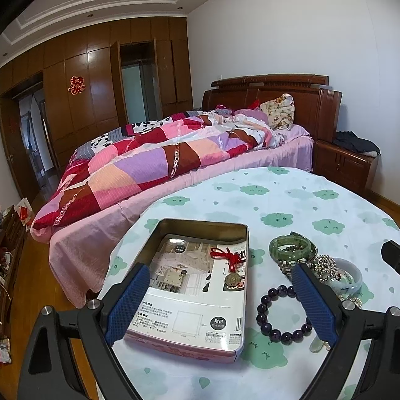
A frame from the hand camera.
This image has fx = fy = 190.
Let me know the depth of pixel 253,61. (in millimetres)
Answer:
Approximately 1808 millimetres
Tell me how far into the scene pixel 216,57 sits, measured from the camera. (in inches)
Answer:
Approximately 90.8 inches
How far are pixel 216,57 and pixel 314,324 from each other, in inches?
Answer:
Approximately 125.7 inches
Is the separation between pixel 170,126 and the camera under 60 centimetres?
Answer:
No
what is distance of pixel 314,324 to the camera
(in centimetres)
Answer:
Approximately 6.2 centimetres
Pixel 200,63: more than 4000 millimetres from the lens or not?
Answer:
No
